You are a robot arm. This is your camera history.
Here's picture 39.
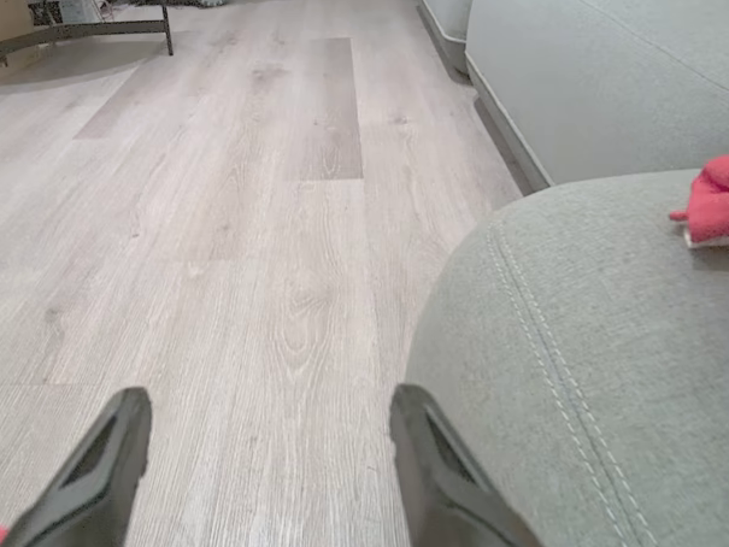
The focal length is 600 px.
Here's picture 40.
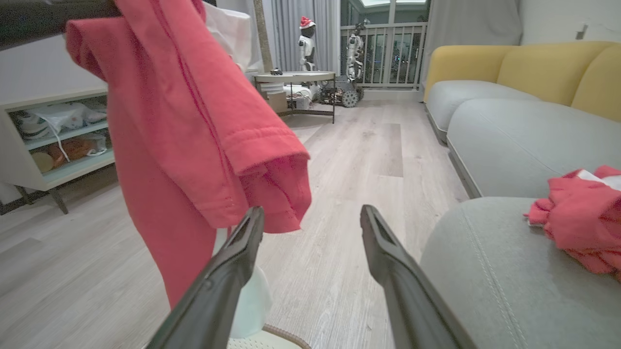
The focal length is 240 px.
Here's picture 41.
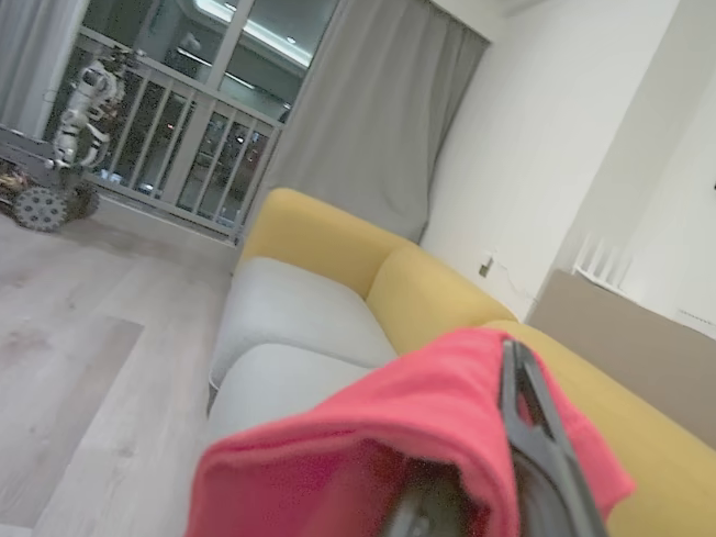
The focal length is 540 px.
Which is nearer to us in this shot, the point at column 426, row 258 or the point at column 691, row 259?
point at column 691, row 259
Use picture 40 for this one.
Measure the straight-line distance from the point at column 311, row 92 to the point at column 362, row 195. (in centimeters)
258.6
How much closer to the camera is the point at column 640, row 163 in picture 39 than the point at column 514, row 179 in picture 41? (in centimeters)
194.8
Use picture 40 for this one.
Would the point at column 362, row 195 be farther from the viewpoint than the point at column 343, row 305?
yes
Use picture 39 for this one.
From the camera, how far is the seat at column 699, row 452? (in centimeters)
24.0
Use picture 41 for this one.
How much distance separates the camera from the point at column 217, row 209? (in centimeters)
396.5
